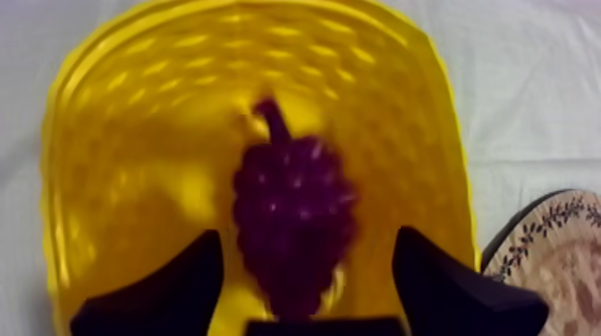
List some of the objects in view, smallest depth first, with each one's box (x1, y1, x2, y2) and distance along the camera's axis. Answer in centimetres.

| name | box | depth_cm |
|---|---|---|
| yellow plastic basket | [41, 0, 478, 336] | 21.8 |
| round wooden plate | [481, 190, 601, 336] | 26.2 |

